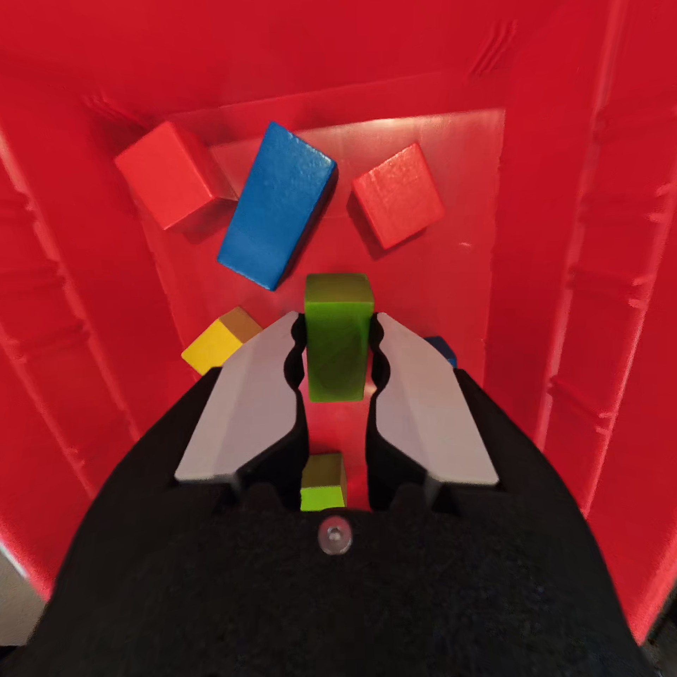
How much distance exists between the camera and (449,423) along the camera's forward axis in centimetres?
7.5

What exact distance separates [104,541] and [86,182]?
0.142 meters

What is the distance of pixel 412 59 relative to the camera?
111mm

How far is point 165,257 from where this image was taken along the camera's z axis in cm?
15.7

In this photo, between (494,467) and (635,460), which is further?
(635,460)

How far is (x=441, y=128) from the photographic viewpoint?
13.1 cm

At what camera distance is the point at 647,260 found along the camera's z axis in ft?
0.263

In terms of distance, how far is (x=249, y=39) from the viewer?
0.091 metres

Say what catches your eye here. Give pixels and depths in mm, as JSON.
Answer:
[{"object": "upright green block", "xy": [337, 348], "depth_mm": 132}, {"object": "red block", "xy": [166, 174], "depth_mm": 115}, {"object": "red bin", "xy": [604, 293], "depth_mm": 94}, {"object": "smaller green block", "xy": [322, 483], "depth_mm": 180}, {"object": "long blue block", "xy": [278, 205], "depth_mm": 119}, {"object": "yellow block", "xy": [216, 344], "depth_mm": 144}]

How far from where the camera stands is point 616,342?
93mm

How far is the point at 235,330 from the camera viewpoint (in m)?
0.145

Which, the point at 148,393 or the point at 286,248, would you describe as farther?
the point at 148,393

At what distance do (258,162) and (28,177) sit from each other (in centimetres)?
8.1

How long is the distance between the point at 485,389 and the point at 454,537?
5.77 inches

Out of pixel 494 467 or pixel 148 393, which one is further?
pixel 148 393

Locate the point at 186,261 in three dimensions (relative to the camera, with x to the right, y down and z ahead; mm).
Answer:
(-84, -43, 158)

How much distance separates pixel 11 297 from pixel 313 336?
0.345ft

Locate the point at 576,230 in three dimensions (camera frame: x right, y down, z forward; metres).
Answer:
(0.084, -0.038, 0.100)
